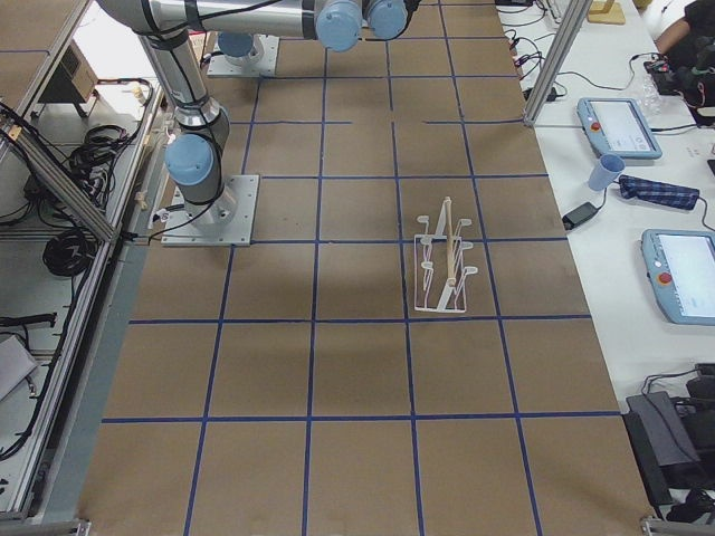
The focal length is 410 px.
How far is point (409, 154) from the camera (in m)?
1.345
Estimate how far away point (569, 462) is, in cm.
89.4
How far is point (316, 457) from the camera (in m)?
0.907
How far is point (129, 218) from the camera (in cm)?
215.3
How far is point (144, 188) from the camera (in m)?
2.309
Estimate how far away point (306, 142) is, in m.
1.378
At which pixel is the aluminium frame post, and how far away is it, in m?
(565, 46), 1.149 m
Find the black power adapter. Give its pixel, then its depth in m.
(570, 220), 1.275 m
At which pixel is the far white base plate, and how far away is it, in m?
(263, 59), 1.569 m
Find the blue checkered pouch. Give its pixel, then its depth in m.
(630, 187), 1.330 m
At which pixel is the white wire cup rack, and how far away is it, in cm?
(439, 257), 114.6 cm
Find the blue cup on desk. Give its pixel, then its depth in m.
(609, 165), 1.313 m
